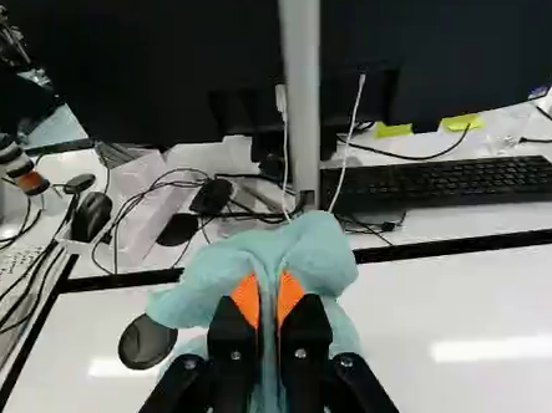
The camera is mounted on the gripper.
Q1. Next, the distance between the point at column 243, row 338 and the large black monitor at column 142, row 25. Use cm. A rough figure will do.
A1. 42 centimetres

Q2. Work out whether the monitor stand at column 300, row 64 or the round dark disc at column 146, row 342 is the more distant one.
A2. the round dark disc

Q3. Between the point at column 243, row 338 and the black keyboard at column 452, row 184, how much farther out is the latter (cm)? A rough figure will do.
A3. 42 centimetres

Q4. How far is it from the black keyboard at column 452, row 184 over to the point at column 219, row 9 (cm)? A rough figure will do.
A4. 46 centimetres

Q5. Checking: how far is the point at column 355, row 125 from my camera right now (cm)? A rough figure will do.
A5. 73 centimetres

